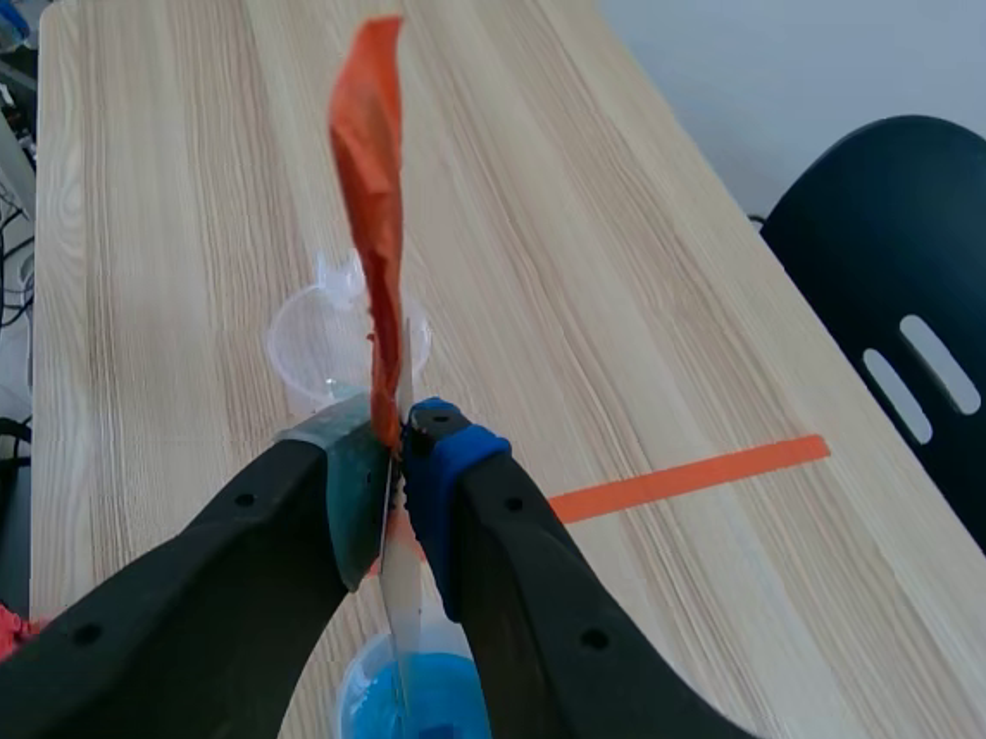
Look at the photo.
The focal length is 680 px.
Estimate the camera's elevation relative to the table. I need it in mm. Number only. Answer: 415
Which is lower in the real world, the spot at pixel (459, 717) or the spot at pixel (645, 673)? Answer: spot at pixel (459, 717)
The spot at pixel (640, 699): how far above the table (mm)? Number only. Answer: 354
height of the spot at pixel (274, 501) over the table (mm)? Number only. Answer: 332
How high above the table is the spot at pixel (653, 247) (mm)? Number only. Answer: 0
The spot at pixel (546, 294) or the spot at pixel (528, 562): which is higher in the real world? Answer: spot at pixel (528, 562)
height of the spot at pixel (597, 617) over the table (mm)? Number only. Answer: 348
